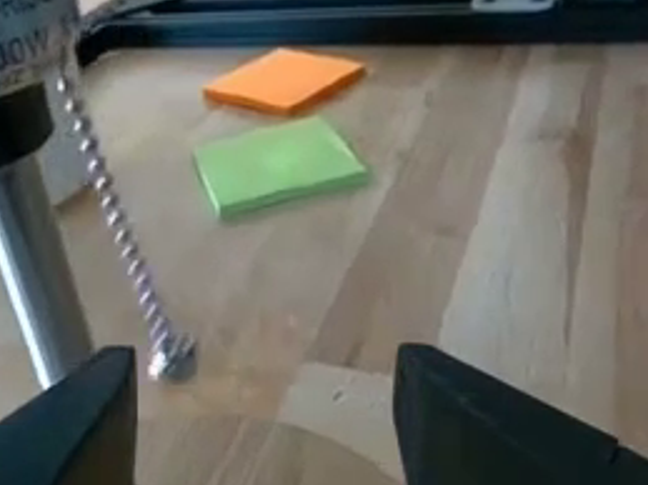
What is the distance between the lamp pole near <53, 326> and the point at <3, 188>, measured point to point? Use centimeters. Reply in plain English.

Roughly 2.6 cm.

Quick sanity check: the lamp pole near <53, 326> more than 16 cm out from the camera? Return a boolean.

False

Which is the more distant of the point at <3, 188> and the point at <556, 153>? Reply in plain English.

The point at <556, 153> is the farther one.

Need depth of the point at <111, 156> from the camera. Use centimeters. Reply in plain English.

It's 45.8 cm away.

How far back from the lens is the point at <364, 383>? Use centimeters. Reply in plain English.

It's about 28.5 cm away.

